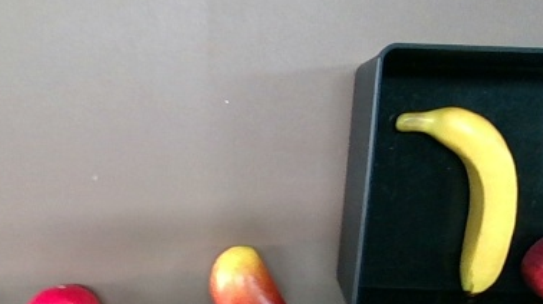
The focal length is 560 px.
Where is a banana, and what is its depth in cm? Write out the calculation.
Location: (483, 151)
Edges: (440, 107), (503, 261)
Size in the image = √((503 − 440)² + (261 − 107)²) = 166 px
Physical size ≈ 16.1 cm
Depth = focal length × physical size / size in the image = 560 × 16.1 / 166 = 54.3 cm
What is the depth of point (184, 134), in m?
0.54
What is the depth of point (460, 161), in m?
0.54
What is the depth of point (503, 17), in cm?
50.5
